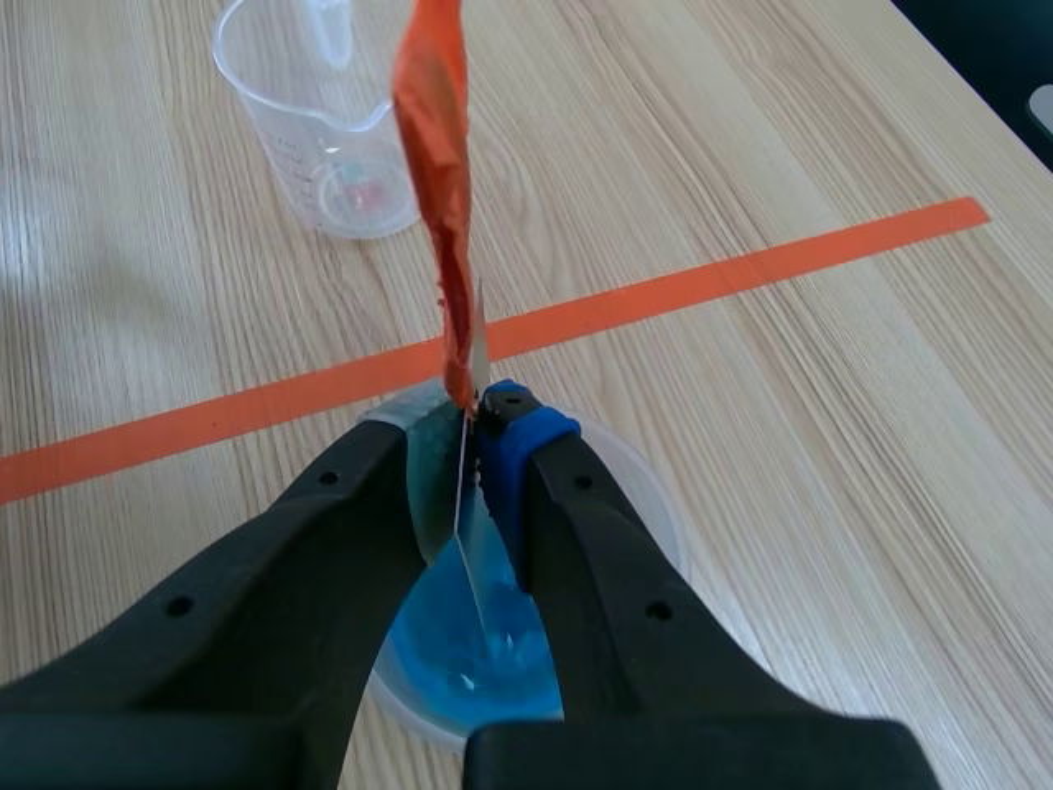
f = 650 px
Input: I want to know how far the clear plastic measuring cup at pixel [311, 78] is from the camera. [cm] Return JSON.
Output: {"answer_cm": 29.8}
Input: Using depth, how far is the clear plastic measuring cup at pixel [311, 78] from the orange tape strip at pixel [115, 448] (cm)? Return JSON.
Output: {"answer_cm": 18.7}
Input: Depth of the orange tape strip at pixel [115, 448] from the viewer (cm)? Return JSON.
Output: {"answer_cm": 26.2}
